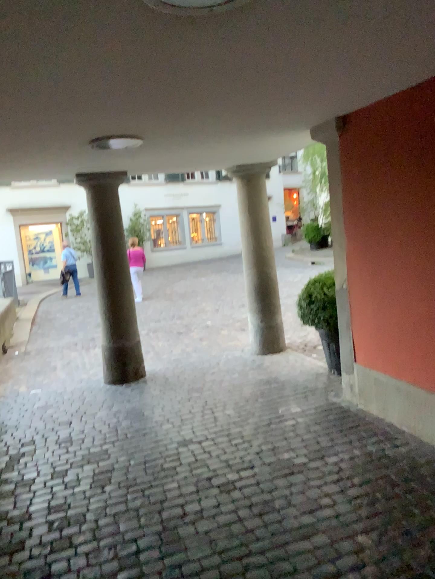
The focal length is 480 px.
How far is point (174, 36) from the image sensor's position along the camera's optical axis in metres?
1.71

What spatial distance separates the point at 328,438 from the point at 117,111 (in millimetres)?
2416

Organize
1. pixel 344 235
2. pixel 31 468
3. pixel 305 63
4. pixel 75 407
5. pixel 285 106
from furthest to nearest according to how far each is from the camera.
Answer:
pixel 75 407, pixel 344 235, pixel 31 468, pixel 285 106, pixel 305 63

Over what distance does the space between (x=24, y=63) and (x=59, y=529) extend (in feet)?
7.15

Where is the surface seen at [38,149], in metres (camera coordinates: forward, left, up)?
(3.43, 1.27, 0.96)

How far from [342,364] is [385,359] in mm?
593

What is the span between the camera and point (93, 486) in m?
2.86

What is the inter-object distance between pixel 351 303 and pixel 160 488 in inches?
76.3

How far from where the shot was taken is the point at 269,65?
2.10m

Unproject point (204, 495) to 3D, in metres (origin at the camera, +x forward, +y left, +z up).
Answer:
(2.64, 0.07, -1.17)

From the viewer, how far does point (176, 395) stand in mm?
4465

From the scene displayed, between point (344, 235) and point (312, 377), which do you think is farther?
point (312, 377)

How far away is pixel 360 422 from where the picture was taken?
338cm

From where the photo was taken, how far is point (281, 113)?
9.92 ft

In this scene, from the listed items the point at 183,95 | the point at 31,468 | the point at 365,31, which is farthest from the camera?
the point at 31,468

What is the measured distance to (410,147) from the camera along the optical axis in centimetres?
280

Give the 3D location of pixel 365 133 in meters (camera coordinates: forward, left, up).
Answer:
(3.17, -0.98, 0.99)

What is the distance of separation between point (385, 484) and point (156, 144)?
2758mm

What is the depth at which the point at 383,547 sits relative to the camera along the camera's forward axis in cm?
206

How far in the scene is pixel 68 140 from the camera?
3.21m

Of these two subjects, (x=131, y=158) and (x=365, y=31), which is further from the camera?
(x=131, y=158)

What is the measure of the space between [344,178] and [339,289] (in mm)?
884

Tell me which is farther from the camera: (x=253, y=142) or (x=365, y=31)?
(x=253, y=142)
